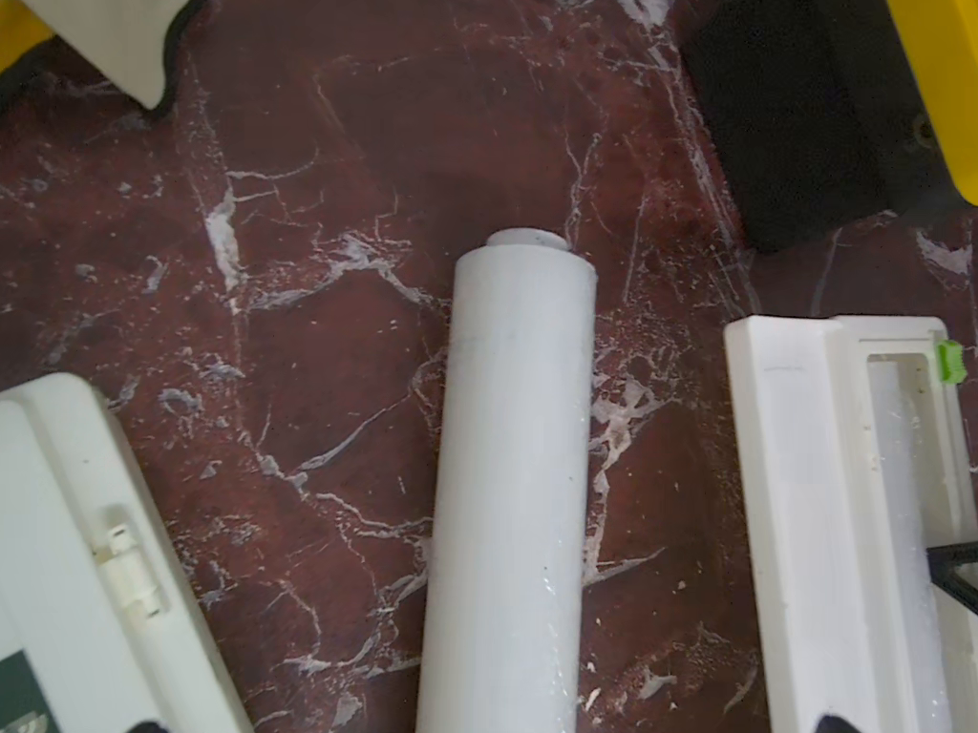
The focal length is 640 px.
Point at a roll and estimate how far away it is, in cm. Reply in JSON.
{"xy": [499, 668], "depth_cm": 25.0}
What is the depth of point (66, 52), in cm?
27.6
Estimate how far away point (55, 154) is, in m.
0.269
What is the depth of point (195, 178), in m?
0.290
